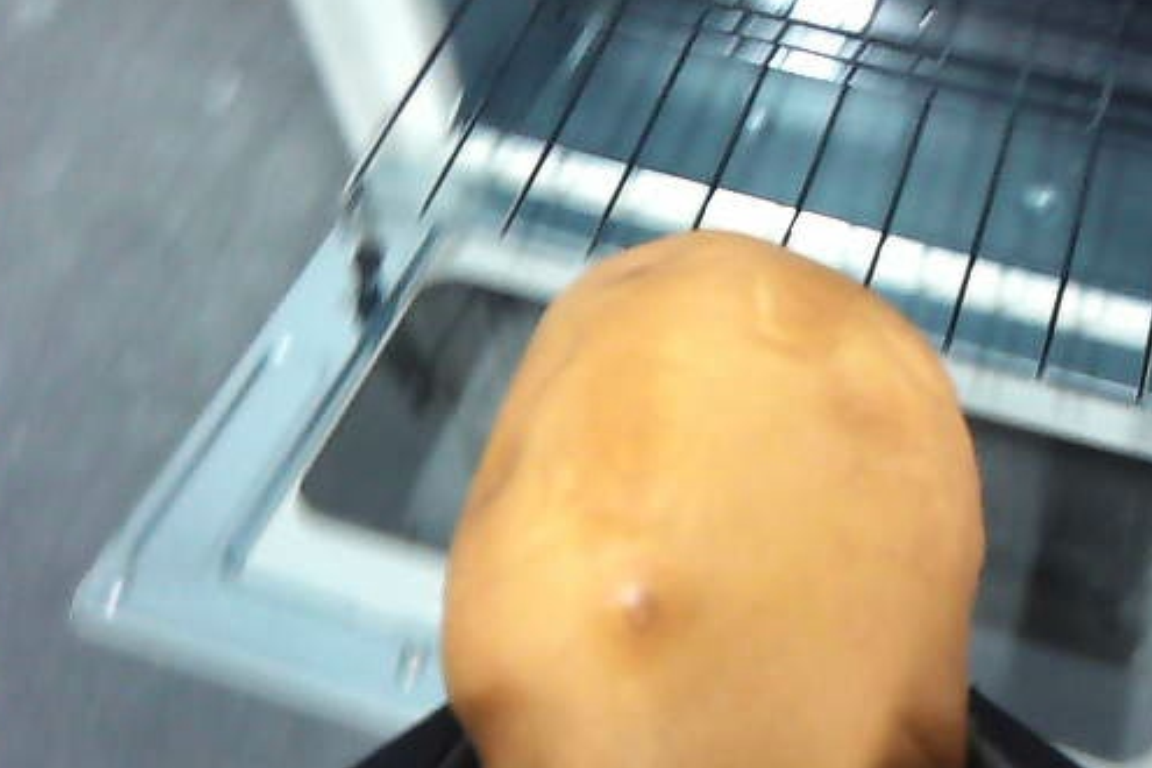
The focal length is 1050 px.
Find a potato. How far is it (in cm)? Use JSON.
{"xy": [715, 601], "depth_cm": 9.1}
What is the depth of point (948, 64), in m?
0.351
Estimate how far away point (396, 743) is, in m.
0.108
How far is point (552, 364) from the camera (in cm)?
10.9
